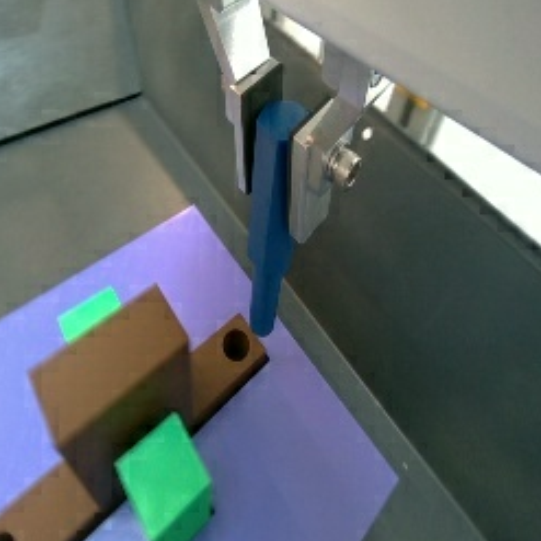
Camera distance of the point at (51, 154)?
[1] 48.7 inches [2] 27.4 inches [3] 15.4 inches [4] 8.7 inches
3
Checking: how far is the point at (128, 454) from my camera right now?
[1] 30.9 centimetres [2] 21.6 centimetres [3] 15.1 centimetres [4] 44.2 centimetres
3
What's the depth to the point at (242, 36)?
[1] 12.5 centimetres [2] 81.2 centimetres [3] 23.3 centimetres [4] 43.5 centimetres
1
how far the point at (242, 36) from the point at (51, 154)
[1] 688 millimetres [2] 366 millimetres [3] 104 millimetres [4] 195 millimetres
2
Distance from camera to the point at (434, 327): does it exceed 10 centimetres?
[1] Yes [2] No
1
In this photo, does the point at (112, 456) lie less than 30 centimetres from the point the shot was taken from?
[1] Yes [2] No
1
